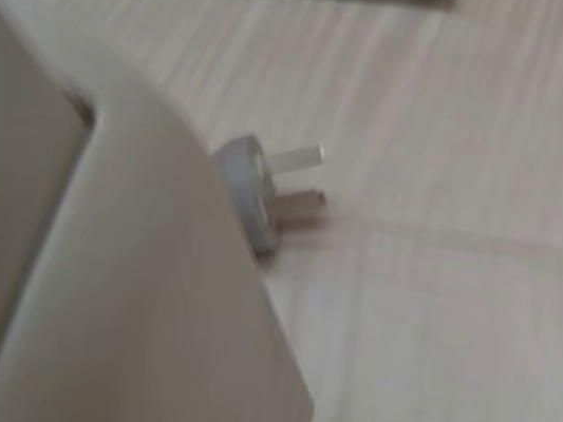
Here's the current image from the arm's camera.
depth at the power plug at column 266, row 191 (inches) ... 9.0
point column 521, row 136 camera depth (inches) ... 9.7
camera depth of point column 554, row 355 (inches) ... 8.3
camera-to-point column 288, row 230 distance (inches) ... 9.6
